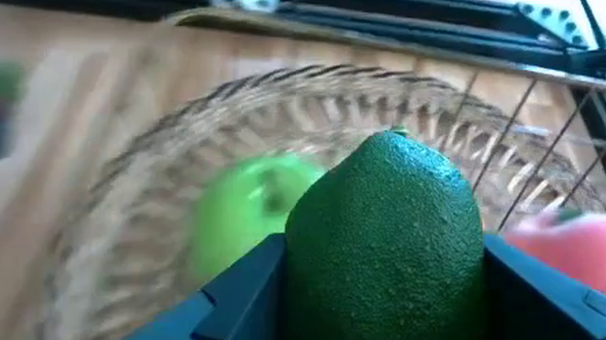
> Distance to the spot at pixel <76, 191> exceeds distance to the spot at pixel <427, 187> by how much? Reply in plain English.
Close to 19.1 centimetres.
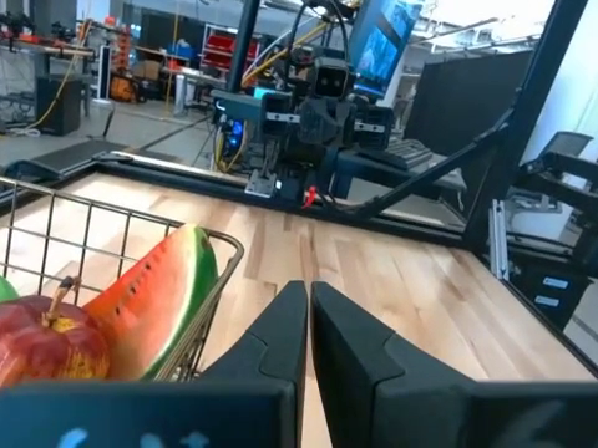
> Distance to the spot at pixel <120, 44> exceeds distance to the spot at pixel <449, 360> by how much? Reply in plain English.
Close to 318.9 centimetres.
